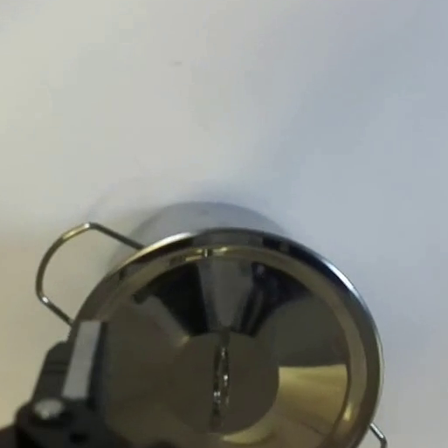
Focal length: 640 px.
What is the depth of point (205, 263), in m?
0.186
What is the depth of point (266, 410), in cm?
19.6
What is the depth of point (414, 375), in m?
0.270
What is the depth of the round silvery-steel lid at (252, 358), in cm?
19.5
